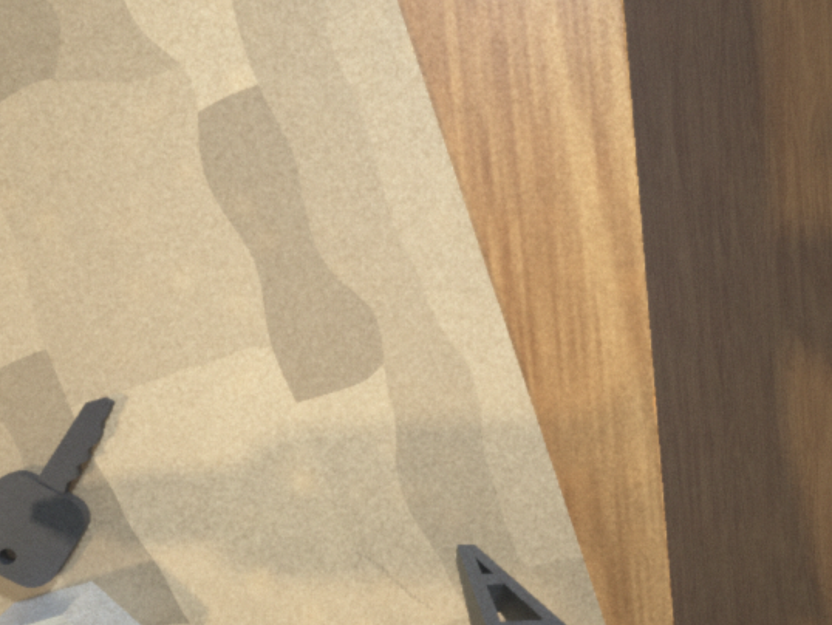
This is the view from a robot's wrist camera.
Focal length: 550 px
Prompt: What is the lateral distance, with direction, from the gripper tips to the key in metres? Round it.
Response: 0.04 to the left

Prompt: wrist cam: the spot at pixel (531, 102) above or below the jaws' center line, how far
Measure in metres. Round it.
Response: 0.09 up

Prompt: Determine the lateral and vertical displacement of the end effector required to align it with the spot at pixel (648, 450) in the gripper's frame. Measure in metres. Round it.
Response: 0.12 to the right / 0.00 up

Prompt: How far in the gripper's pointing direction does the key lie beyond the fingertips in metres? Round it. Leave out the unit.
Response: 0.02

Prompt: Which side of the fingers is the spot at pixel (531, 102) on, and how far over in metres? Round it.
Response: 0.08 to the right

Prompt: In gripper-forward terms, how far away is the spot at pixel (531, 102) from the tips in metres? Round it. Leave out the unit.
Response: 0.06

